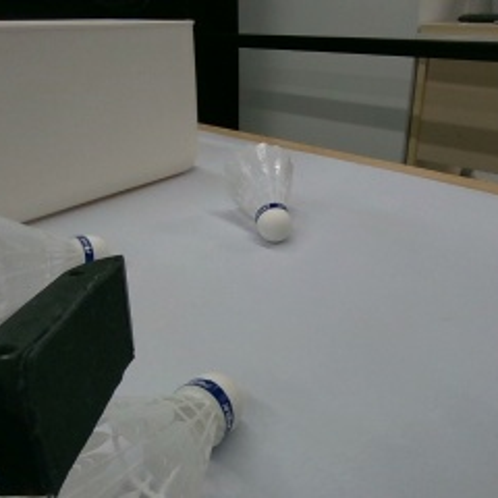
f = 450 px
The white shuttlecock seen at (260, 169) is roughly 0.047 meters across.
distance from the white bin seen at (34, 111) to the white shuttlecock seen at (260, 169) is roughly 0.176 meters
